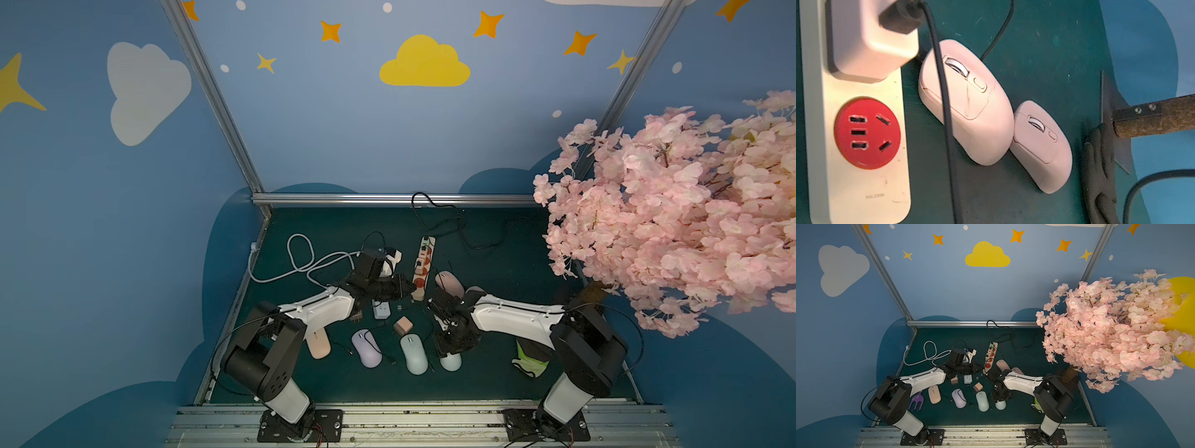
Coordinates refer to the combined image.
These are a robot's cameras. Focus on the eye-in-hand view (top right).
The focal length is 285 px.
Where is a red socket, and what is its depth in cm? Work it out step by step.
Location: (866, 133)
Endpoints: (841, 153), (893, 113)
Span in pixels = √((893 − 841)² + (153 − 113)²) = 66 px
True span ≈ 3.2 cm
Depth = focal length × true span ÷ span in pixels = 285 × 3.2 ÷ 66 = 13.8 cm
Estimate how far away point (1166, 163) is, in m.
0.580
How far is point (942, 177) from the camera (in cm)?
22.0
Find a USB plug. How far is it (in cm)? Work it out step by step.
Location: (899, 15)
Endpoints: (887, 29), (922, 1)
Span in pixels = √((922 − 887)² + (29 − 1)²) = 45 px
True span ≈ 1.8 cm
Depth = focal length × true span ÷ span in pixels = 285 × 1.8 ÷ 45 = 11.4 cm
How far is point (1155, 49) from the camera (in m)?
0.551
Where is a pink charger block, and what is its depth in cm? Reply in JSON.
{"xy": [869, 20], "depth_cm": 11.3}
